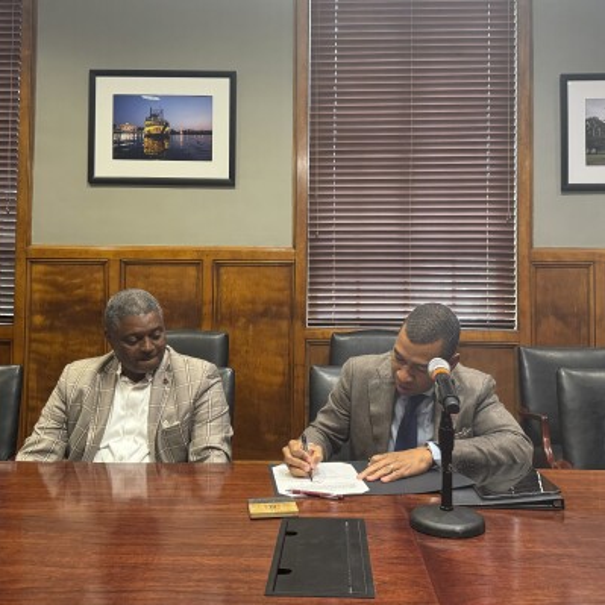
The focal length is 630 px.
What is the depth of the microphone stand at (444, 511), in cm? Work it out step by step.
Opposite edges: (457, 404), (421, 533)
Actual size parallel to the image plane ≈ 28.6 cm
Apparent size = √((457 − 421)² + (533 − 404)²) = 134 px
Distance = focal length × actual size / apparent size = 630 × 28.6 / 134 = 134.5 cm
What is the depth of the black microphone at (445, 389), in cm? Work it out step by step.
Opposite edges: (435, 357), (453, 414)
Actual size parallel to the image plane ≈ 12.8 cm
Apparent size = √((453 − 435)² + (414 − 357)²) = 60 px
Distance = focal length × actual size / apparent size = 630 × 12.8 / 60 = 134.4 cm
